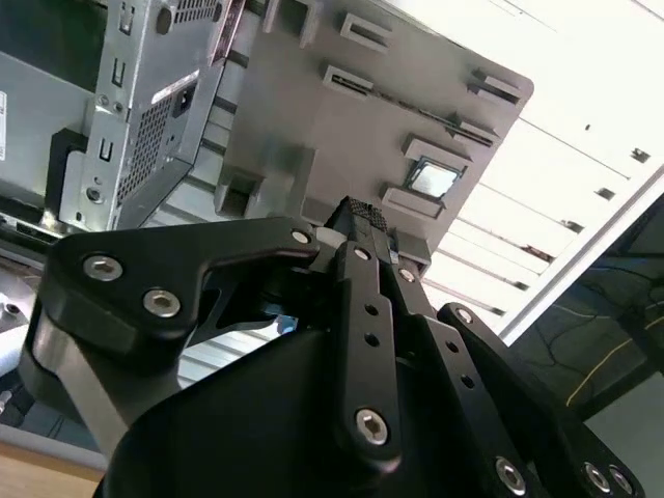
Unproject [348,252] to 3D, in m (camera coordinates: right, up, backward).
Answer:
(0.005, -0.002, -0.120)

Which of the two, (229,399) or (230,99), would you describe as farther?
(230,99)

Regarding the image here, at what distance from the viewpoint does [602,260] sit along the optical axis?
4.168 ft

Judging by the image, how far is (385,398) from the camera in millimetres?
72

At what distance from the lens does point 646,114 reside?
338 millimetres

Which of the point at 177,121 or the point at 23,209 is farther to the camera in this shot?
the point at 177,121

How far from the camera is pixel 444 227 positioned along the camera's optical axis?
39.2 centimetres

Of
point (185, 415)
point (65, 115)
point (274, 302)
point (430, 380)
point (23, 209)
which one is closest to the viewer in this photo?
point (185, 415)

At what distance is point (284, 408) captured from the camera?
71 millimetres

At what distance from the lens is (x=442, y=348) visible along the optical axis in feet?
0.310

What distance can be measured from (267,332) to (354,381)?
1.387ft

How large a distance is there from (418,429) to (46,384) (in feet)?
0.247

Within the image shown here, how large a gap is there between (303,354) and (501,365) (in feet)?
0.181

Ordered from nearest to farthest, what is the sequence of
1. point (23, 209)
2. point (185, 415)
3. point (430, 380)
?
point (185, 415) → point (430, 380) → point (23, 209)

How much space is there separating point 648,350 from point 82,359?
1.629 meters

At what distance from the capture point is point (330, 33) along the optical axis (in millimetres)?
307

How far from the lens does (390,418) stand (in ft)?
0.225

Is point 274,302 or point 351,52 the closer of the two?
point 274,302

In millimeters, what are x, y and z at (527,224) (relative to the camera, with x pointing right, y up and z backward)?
(190, 21, -396)

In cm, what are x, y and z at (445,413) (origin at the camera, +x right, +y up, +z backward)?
(2.3, -3.3, -8.1)

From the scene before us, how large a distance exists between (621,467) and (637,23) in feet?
1.136

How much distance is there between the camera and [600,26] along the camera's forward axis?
305 mm

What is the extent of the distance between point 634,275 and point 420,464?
5.473ft
